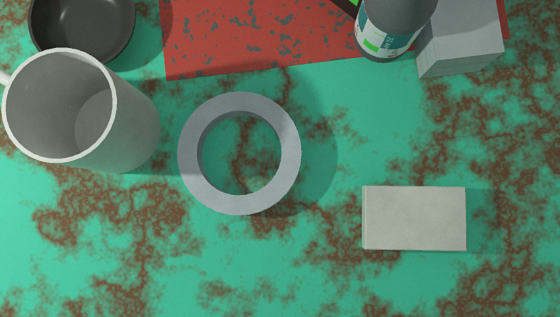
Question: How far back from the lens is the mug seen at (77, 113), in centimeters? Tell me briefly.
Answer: The mug seen at (77, 113) sits about 44.4cm away.

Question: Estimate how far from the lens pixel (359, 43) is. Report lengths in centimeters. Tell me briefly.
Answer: It's about 43.0cm away.

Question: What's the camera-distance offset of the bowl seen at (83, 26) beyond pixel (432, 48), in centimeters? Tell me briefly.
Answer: 6.0cm more distance.

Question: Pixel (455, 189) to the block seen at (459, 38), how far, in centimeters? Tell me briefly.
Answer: ~12.9cm

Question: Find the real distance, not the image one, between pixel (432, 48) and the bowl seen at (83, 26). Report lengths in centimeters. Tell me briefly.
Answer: The distance is about 32.6cm.

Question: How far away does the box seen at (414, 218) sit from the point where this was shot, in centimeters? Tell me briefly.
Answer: It's roughly 40.8cm from the lens.

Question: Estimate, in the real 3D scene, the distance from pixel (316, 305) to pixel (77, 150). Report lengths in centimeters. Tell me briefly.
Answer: Around 26.3cm, point to point.

